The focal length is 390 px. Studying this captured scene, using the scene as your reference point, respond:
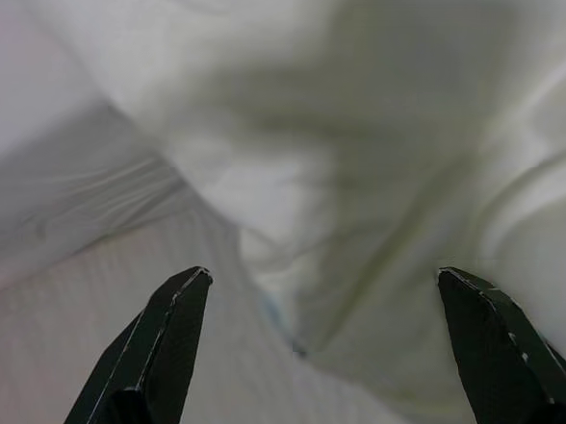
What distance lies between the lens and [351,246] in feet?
0.386

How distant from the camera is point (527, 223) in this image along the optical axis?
106mm

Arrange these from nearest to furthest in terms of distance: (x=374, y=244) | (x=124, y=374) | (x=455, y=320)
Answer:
(x=124, y=374) < (x=455, y=320) < (x=374, y=244)

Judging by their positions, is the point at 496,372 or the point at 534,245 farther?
the point at 534,245

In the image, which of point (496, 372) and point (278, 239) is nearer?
point (496, 372)

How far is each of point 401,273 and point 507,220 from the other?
0.110 ft

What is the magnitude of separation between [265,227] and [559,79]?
0.289 feet

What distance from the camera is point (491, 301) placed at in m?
0.084

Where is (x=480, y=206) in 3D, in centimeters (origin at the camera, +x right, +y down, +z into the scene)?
(5.6, -0.2, 10.9)

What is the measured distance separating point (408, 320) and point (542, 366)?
0.047 meters

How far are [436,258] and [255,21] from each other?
8.2 cm

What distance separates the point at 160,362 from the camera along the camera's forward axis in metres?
0.078

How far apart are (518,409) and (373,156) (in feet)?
0.220

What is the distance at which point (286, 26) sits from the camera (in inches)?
3.64

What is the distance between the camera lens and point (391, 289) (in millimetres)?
121

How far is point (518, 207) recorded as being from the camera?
106 mm

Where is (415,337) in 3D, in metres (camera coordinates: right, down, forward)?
(0.039, 0.037, 0.113)

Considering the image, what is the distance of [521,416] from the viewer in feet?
0.238

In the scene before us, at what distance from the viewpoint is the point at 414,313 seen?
0.116m

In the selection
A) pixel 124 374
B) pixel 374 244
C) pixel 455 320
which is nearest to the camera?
pixel 124 374

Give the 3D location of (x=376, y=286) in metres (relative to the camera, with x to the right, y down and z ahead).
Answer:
(0.030, 0.024, 0.123)

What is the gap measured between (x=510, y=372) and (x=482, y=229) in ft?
0.146

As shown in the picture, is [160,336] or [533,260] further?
[533,260]
